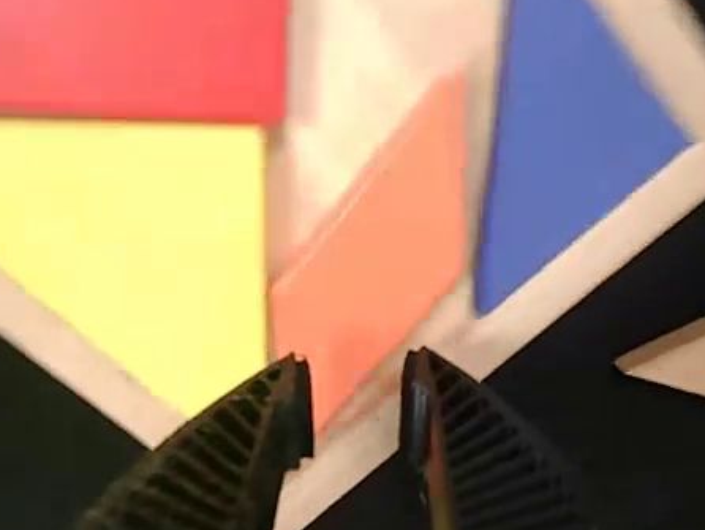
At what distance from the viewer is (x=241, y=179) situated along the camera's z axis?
13.0 centimetres

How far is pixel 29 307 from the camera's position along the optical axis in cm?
13.5

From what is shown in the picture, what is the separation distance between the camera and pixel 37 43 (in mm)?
122

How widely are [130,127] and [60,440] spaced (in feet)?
0.222

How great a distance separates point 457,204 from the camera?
13.4 centimetres

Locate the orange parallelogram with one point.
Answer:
[381,253]

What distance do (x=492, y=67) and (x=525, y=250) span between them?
0.034 m

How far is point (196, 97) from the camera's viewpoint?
0.125 m

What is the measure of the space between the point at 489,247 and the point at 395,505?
63mm

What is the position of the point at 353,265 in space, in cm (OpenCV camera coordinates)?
(0.0, 0.0, 13.7)

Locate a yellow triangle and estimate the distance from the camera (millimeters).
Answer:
[94, 247], 133 millimeters

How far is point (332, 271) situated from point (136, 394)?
0.152 ft

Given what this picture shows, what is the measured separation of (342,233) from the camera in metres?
0.135

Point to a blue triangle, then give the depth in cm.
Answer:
(571, 122), 12.9 cm

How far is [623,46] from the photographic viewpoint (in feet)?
0.413

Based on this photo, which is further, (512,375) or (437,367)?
(512,375)

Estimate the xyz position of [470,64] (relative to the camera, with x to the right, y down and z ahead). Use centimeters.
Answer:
(2.1, -3.5, 12.8)

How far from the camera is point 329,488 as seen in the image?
153 mm

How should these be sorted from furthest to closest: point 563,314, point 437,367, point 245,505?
point 563,314, point 437,367, point 245,505

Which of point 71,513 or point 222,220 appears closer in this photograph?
point 222,220

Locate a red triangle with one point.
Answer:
(109, 18)
